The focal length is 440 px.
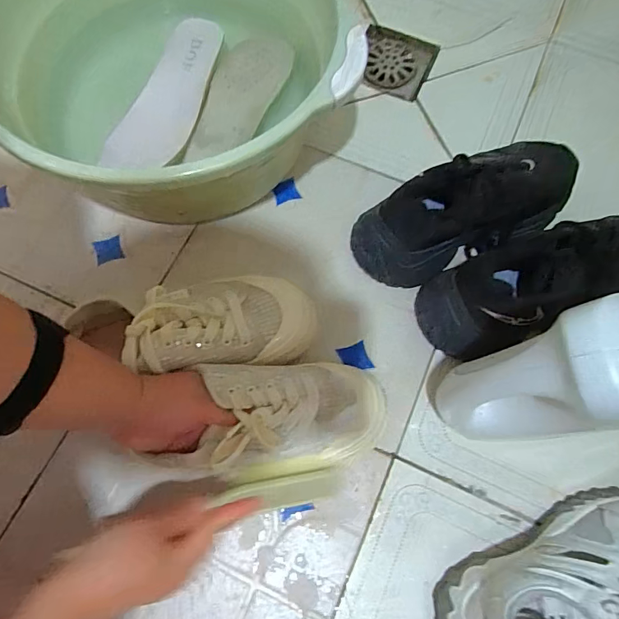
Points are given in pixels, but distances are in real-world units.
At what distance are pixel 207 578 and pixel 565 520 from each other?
0.323 metres

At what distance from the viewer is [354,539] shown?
15.84 inches

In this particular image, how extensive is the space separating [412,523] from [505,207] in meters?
0.314

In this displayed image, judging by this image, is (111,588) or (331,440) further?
(331,440)

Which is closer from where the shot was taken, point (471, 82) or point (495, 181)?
point (495, 181)

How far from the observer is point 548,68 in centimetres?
59.0

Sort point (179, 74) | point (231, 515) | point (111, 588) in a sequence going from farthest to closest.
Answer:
point (179, 74), point (231, 515), point (111, 588)

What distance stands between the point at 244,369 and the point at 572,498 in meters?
0.331

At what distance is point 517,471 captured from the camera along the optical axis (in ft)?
1.385

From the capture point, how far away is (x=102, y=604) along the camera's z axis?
27.2cm

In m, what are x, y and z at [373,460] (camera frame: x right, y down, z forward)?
(0.062, 0.147, 0.424)

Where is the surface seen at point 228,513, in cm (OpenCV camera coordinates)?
(-6.6, 16.5, 35.3)

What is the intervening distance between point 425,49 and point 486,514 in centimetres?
59.6

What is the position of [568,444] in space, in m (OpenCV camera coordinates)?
(0.254, 0.132, 0.428)

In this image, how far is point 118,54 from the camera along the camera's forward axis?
0.541 metres

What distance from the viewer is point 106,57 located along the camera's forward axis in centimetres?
54.3

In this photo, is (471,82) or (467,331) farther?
(471,82)

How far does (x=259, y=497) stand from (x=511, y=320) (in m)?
0.268

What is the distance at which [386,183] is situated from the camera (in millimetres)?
534

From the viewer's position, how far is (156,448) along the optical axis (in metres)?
0.375

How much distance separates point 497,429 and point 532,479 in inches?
3.67

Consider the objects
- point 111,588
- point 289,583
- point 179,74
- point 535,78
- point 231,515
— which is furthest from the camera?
point 535,78

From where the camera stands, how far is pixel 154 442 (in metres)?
0.367
